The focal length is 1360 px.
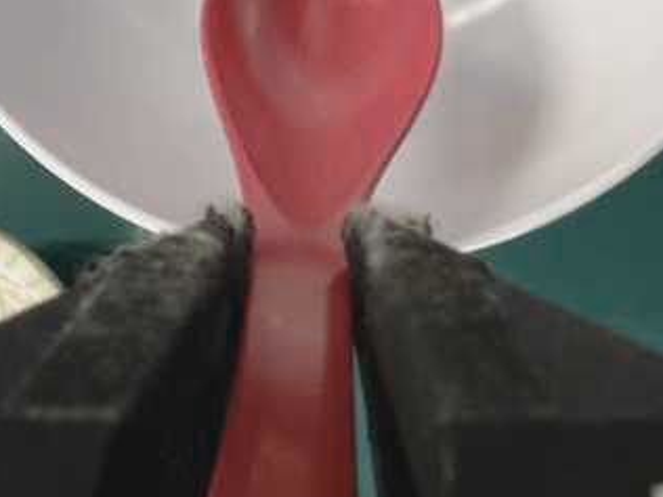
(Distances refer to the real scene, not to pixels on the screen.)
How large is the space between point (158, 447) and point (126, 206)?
0.380 ft

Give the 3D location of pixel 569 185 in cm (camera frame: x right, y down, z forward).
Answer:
(3.7, -1.0, 21.3)

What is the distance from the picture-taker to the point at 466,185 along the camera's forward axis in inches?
8.86

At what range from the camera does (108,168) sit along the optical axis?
22.3cm

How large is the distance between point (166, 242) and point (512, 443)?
5.9cm

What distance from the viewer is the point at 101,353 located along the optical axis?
0.338 feet

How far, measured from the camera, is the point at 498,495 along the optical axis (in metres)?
0.080

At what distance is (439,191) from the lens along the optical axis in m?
0.226

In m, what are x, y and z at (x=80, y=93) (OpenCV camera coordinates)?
(-0.043, -0.027, 0.232)

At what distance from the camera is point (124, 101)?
0.775 ft

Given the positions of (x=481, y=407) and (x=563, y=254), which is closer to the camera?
(x=481, y=407)

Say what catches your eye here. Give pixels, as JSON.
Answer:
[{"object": "spoon", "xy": [317, 78]}]

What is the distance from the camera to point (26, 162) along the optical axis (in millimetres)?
289

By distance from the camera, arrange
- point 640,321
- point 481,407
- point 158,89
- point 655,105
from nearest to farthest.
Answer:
point 481,407
point 655,105
point 158,89
point 640,321

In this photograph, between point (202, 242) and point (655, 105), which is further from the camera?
point (655, 105)

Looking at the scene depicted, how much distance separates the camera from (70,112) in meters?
0.228

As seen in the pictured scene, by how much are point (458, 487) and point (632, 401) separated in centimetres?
1.6

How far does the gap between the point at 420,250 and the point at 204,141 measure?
0.114 meters
